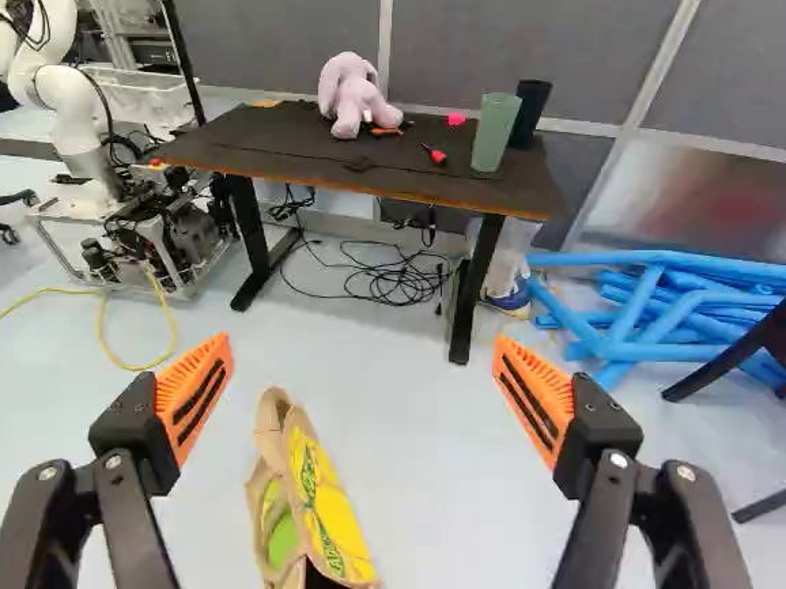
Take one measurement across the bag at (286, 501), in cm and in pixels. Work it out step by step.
Physical size ≈ 23.2 cm
Endpoints: (251, 515), (339, 482)
Size in pixels = √((339 − 251)² + (515 − 482)²) = 94 px
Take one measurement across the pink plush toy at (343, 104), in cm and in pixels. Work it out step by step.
Physical size ≈ 20.0 cm
Endpoints: (325, 116), (377, 85)
Size in pixels = √((377 − 325)² + (116 − 85)²) = 61 px
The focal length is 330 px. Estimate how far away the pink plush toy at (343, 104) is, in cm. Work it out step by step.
Depth = focal length × physical size ÷ size in pixels = 330 × 20.0 ÷ 61 = 108.2 cm
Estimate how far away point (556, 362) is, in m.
1.171
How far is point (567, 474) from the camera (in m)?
0.117
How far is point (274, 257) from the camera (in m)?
1.541
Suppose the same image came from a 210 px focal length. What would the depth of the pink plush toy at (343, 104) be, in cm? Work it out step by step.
Depth = focal length × physical size ÷ size in pixels = 210 × 20.0 ÷ 61 = 68.9 cm
